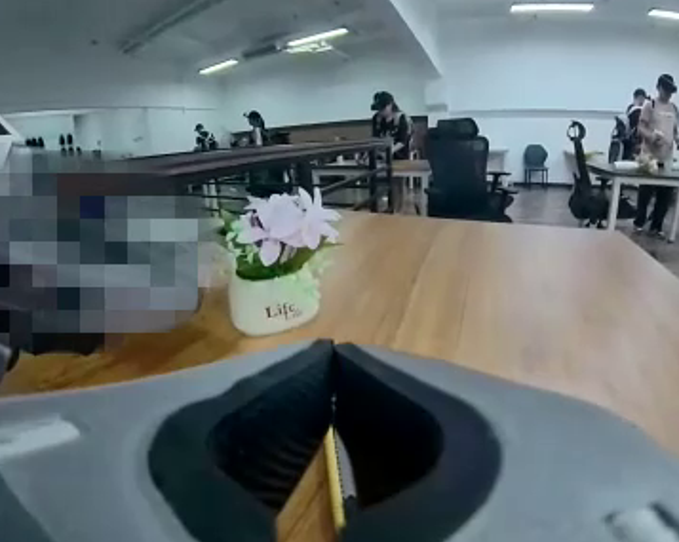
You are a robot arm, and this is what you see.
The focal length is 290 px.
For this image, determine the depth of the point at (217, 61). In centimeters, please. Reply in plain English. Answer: Measured from the camera, the point at (217, 61) is 497.6 cm away.
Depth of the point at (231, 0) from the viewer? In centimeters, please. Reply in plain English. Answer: Looking through the camera, the point at (231, 0) is about 300.6 cm away.
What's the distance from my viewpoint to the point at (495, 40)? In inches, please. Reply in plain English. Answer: Relative to the camera, the point at (495, 40) sits at a depth of 149.6 in.
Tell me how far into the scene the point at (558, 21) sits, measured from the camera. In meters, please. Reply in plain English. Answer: The distance from the camera to the point at (558, 21) is 3.128 m.
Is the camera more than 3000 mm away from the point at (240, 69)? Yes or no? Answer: Yes.
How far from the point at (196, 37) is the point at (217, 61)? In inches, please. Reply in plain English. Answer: Going straight from the point at (217, 61) to the point at (196, 37) covers 35.4 in.
